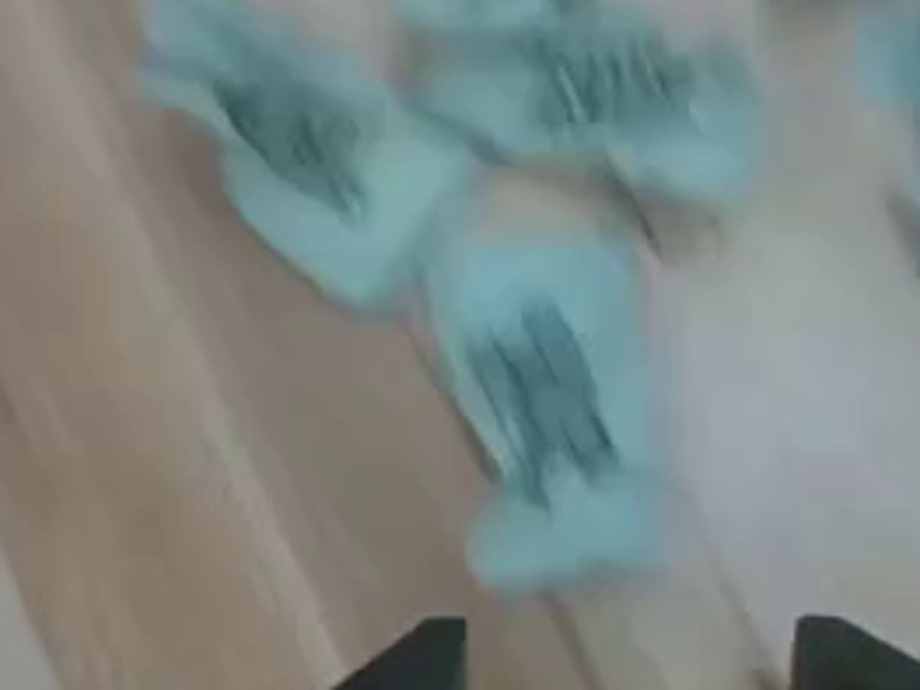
**Question:** What width must the gripper clear to close on the pale green Stevia packet at (348, 173)? I need it in inches. Leave out the unit.
**Answer:** 1.2

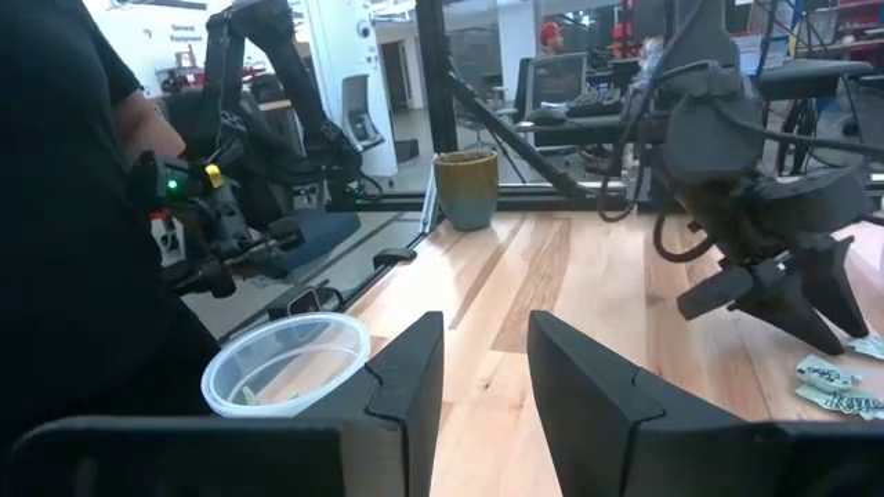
**Question:** What width must the gripper clear to close on the brown cup at (464, 167)? I need it in inches. Leave out the unit.
**Answer:** 3.6

